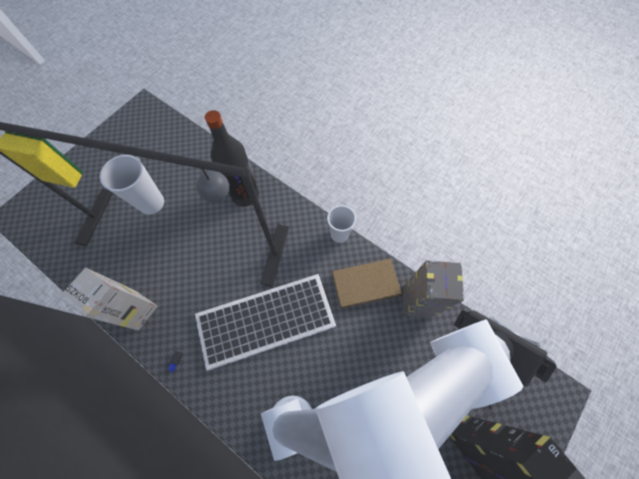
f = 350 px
Quick one: depth of the box at (108, 300)?
Answer:
It's about 0.660 m away.
Would you say the ball at (212, 187) or the bottle at (230, 156) is farther from the camera?
Answer:
The bottle, by depth.
Depth reading at the surface at (463, 424)?
Answer:
Maybe 0.697 m.
I want the one farther from the camera, the surface at (288, 193) or the surface at (410, 255).
Answer:
The surface at (410, 255), by depth.
What is the direct line distance between the surface at (410, 255) and the surface at (288, 193)?
Answer:
It's about 0.868 m.
